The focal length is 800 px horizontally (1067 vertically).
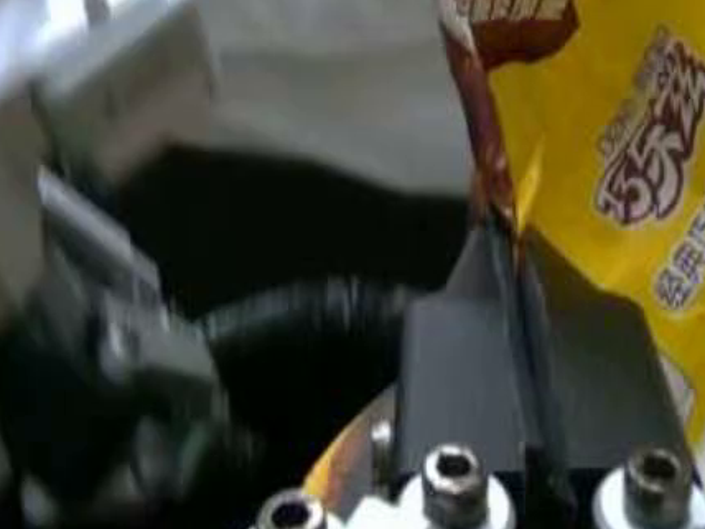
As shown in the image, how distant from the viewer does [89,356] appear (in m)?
0.187

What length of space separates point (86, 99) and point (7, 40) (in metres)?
0.017

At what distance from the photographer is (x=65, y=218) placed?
192 mm

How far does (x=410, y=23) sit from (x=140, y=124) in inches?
12.99

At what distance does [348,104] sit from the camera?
1.731 feet

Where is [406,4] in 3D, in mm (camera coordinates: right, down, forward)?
(33, -118, 494)

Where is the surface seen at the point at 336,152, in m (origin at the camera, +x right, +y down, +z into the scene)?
(-0.009, -0.055, 0.545)

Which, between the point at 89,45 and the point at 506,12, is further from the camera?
the point at 89,45

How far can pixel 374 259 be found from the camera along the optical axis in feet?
1.889

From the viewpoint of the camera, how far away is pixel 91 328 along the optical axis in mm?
188

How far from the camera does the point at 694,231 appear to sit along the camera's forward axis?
0.411ft

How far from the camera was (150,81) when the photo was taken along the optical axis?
19.0 cm

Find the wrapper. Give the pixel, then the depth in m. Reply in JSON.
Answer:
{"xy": [661, 35], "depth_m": 0.122}

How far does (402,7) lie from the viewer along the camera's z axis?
0.496 metres

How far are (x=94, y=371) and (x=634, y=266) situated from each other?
12.1cm
